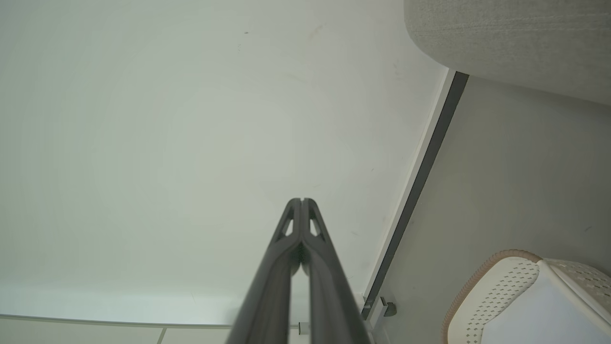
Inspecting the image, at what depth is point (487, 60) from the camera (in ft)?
0.795

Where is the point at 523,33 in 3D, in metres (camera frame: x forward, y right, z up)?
(0.174, 0.175, 0.125)

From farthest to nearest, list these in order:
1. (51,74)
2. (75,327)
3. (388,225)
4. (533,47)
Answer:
(75,327) > (388,225) > (51,74) > (533,47)

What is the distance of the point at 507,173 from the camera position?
507mm

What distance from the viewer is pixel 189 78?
22.88 inches

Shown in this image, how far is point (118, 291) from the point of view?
3.240 feet

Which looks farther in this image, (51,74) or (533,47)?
(51,74)

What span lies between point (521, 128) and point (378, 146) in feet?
1.103

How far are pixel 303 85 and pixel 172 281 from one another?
0.935 m

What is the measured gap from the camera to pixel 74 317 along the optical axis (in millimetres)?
1063

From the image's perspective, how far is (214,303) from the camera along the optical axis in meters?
1.074

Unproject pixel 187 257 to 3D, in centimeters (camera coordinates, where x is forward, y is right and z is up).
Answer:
(91.1, -45.9, -26.5)

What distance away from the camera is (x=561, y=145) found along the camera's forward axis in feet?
1.312

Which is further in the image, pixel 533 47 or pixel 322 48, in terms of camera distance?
pixel 322 48

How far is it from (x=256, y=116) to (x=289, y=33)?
0.709 feet

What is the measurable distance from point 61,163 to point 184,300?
0.721 metres

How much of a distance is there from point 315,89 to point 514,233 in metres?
0.571

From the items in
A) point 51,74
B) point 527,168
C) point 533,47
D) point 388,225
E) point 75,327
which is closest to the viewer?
point 533,47

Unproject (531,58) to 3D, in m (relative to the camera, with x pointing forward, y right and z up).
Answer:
(0.186, 0.192, 0.112)

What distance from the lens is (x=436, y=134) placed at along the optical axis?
2.308 feet

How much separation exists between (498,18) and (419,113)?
0.522 metres

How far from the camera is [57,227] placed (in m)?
0.787

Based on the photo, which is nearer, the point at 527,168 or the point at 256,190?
the point at 527,168
